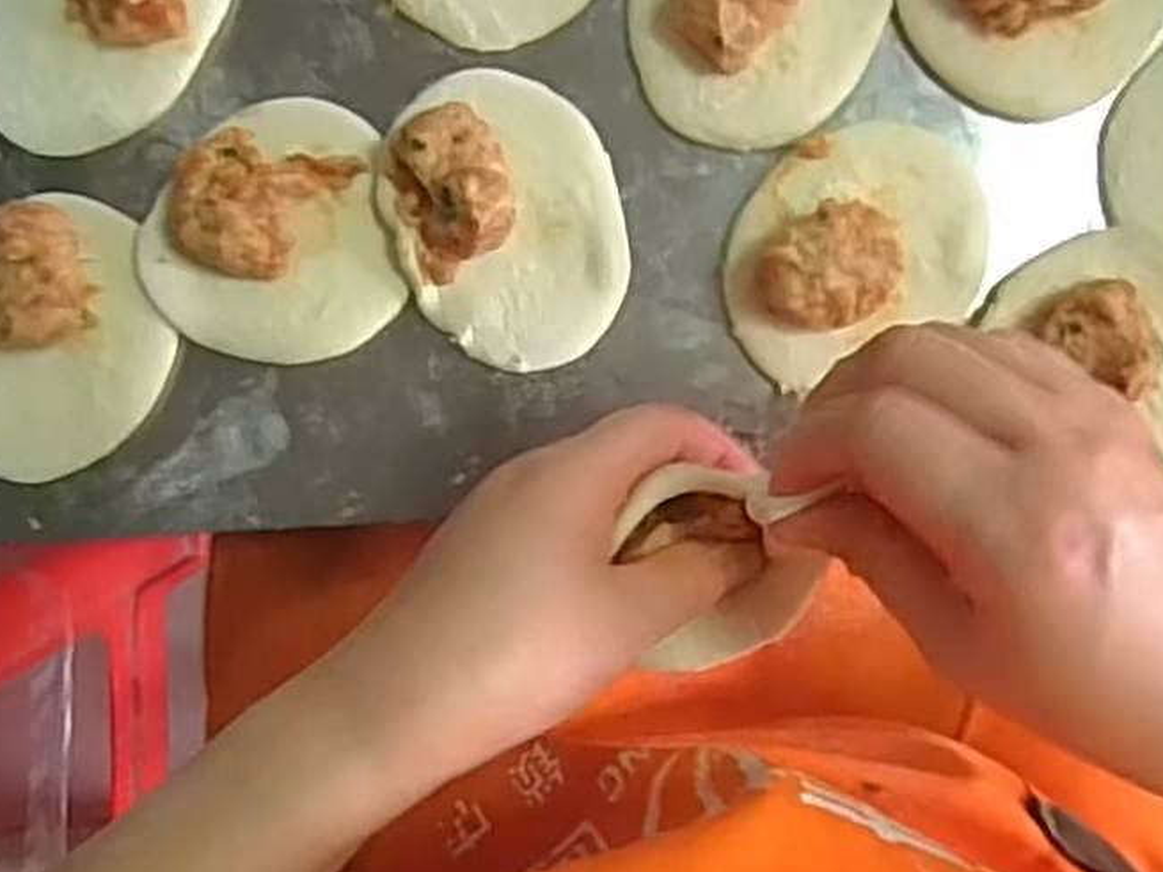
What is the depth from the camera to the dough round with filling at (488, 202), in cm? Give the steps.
Opposite edges: (503, 71), (505, 374)
True size parallel to the image plane ≈ 10.3 cm
Size in pixels = sqrt((505 - 503)^2 + (374 - 71)^2) = 303 px
Focal length ≈ 1170 px
Depth = focal length * true size / size in pixels = 1170 * 10.3 / 303 = 39.8 cm
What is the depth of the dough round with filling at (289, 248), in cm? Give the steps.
Opposite edges: (136, 245), (393, 247)
True size parallel to the image plane ≈ 8.8 cm
Size in pixels = sqrt((393 - 136)^2 + (247 - 245)^2) = 257 px
Depth = focal length * true size / size in pixels = 1170 * 8.8 / 257 = 40.1 cm
